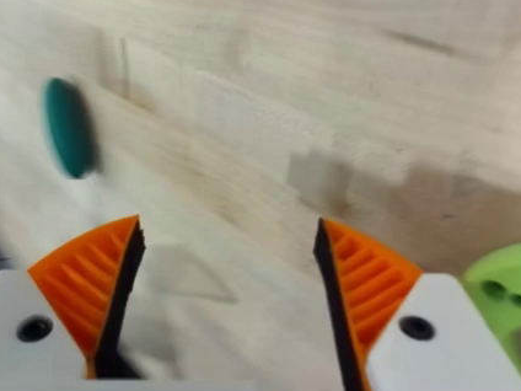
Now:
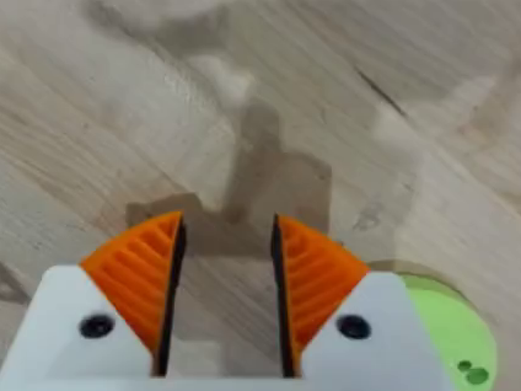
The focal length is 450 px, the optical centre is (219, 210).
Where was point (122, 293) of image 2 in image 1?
on the gripper
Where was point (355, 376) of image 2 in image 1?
moved
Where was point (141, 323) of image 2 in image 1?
on the gripper
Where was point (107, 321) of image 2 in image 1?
on the gripper
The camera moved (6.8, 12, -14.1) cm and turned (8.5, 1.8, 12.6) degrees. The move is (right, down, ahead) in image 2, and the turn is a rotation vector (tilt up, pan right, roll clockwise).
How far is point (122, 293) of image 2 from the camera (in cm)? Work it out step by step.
Match in image 1: it moves with the camera, so can't triangulate
Depth ≈ 12.7 cm
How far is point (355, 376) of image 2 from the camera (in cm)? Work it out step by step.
Match in image 1: it moved, so can't triangulate
Depth ≈ 10.4 cm
